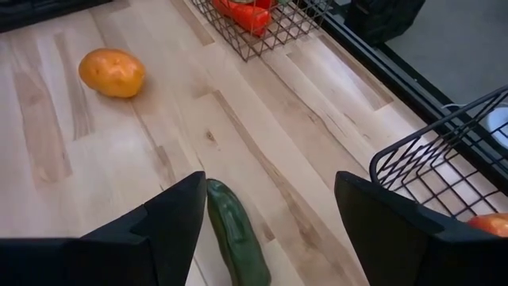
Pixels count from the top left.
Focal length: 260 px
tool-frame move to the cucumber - Left: 27 millimetres / down: 119 millimetres / forward: 111 millimetres.
